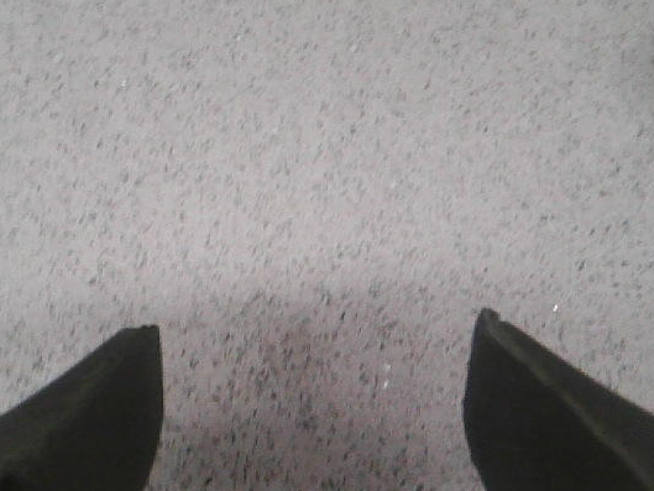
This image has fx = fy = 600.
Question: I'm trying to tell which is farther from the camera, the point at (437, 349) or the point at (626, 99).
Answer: point at (626, 99)

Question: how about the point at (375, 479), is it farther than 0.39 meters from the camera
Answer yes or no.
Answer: No

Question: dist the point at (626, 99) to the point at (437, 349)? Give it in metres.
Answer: 0.159

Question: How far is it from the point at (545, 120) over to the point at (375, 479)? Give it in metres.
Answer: 0.180

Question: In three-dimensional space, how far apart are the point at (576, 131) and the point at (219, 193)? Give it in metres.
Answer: 0.170

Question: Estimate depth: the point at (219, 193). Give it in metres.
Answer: 0.266

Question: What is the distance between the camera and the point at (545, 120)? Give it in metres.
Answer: 0.290

